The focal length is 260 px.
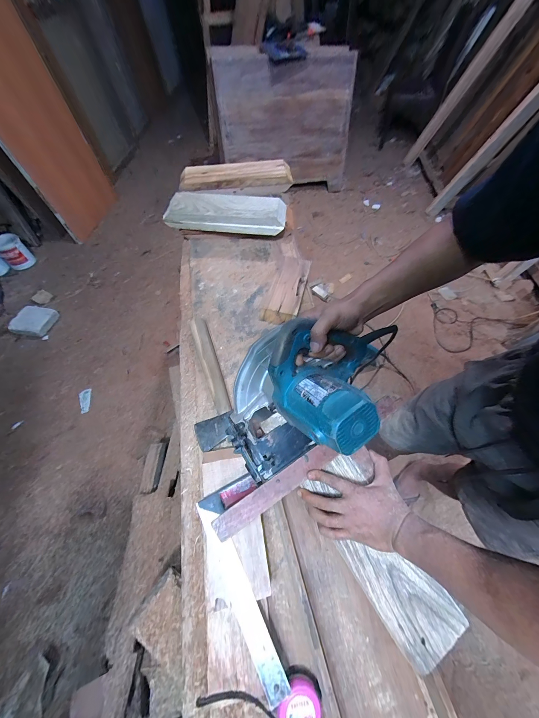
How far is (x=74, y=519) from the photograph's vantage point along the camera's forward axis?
128.3 cm

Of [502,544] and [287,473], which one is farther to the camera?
[502,544]

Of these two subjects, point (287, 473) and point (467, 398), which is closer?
point (287, 473)

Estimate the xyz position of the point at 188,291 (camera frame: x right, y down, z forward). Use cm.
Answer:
(-26.3, -21.8, 85.0)

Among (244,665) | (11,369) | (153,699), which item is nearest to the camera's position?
(244,665)

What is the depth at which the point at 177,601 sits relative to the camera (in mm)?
585

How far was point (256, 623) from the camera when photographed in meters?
0.428

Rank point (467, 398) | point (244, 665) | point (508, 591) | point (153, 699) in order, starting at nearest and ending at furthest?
point (508, 591) < point (244, 665) < point (467, 398) < point (153, 699)

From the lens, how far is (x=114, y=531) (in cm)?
126.4

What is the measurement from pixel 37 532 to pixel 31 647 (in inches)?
16.51

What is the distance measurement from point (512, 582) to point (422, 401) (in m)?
0.422

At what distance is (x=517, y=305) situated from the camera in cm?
177.7

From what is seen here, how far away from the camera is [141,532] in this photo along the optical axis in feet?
2.988

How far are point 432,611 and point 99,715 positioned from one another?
0.914 meters

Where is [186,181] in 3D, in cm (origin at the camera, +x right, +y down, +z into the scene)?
(-29.6, -62.9, 92.8)

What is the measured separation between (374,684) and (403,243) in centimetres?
255.8

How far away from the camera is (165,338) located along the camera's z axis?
1.815 meters

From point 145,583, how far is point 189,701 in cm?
49.3

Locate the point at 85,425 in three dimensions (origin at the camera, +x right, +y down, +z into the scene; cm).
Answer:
(-111.7, 40.3, 159.0)

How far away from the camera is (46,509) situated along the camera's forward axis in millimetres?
1319

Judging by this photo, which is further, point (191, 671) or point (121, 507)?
point (121, 507)

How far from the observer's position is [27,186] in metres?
1.943

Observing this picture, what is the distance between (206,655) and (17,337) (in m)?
2.177
